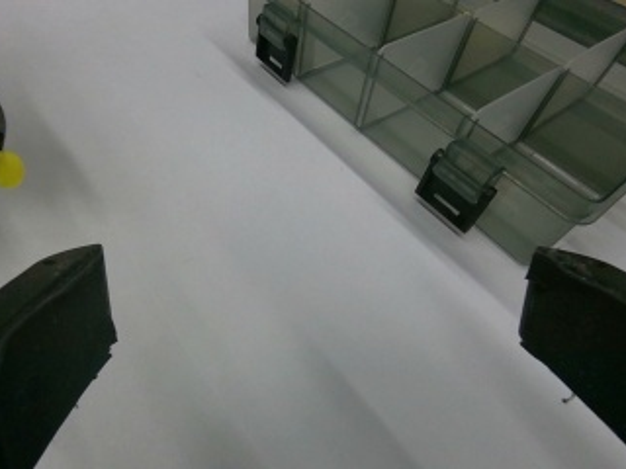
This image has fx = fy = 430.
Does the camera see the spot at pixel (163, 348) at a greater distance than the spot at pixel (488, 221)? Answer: no
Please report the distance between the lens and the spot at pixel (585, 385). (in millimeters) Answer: 81 millimetres
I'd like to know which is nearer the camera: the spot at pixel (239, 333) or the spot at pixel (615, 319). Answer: the spot at pixel (615, 319)
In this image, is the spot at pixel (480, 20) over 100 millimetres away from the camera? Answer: yes
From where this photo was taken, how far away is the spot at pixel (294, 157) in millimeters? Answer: 193 millimetres
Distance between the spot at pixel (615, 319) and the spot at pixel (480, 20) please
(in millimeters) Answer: 174 millimetres
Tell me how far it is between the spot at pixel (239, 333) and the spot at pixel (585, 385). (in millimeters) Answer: 96 millimetres
